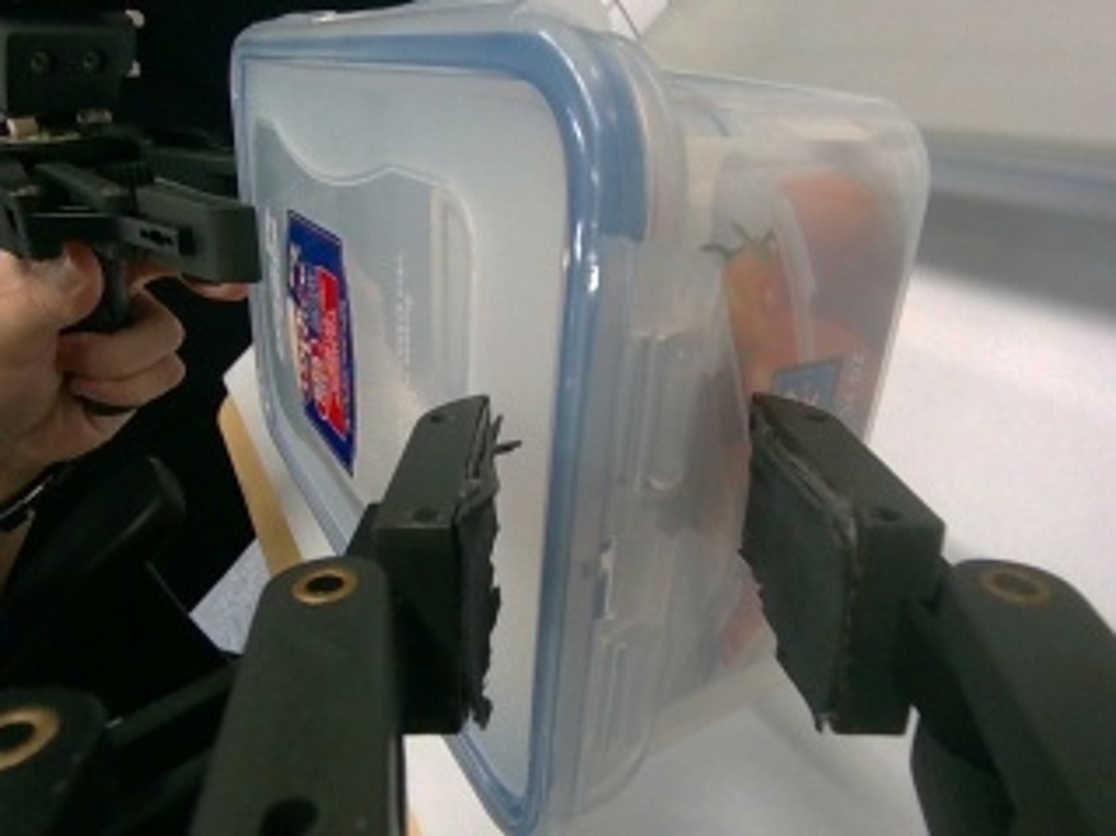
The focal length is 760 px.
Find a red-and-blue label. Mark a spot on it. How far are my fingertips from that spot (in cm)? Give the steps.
Where the fingertips would meet: at (614, 474), depth ≈ 11.2 cm
Red-and-blue label: at (316, 253), depth ≈ 21.1 cm
Forward = object depth - fingertip depth = 21.1 - 11.2 = 9.9 cm
Right of the fingertips ≈ -7.5 cm
Down from the fingertips ≈ -5.4 cm
Total distance = sqrt(forward^2 + right^2 + down^2) = sqrt(9.9^2 + (-7.5)^2 + (-5.4)^2) = 13.5 cm
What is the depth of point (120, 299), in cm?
27.7
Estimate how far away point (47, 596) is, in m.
0.406
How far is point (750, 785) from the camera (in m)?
0.183
